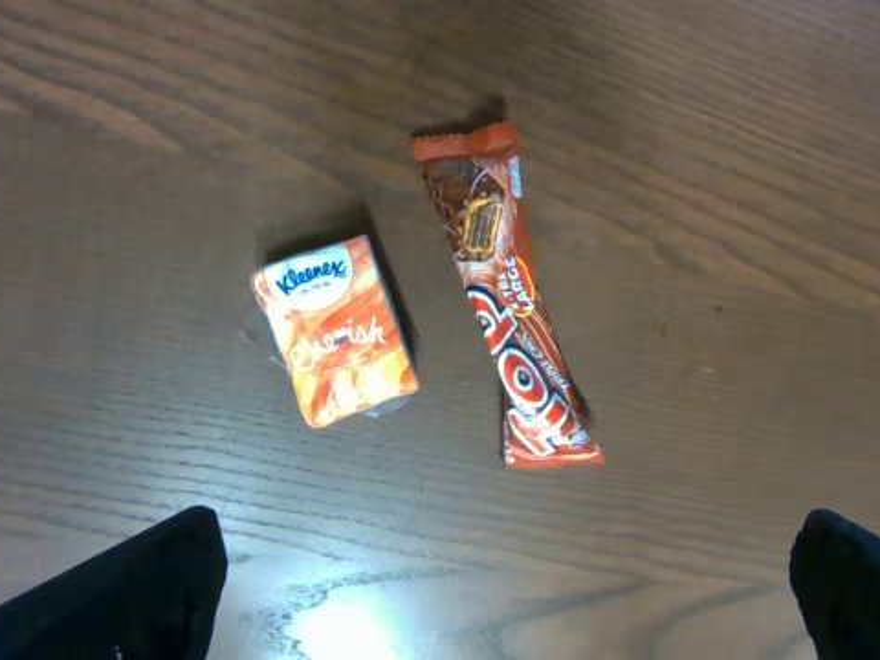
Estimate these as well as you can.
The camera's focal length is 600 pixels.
**Does moving the small orange tissue pack seen at (321,294) rightward, as the camera sees it, eat into the gap between it and the long orange-brown snack bar seen at (468,162)?
Options: no | yes**
yes

**Would pulling the long orange-brown snack bar seen at (468,162) toward the small orange tissue pack seen at (321,294) mean dragging it to the left in the image?
Options: no | yes**
yes

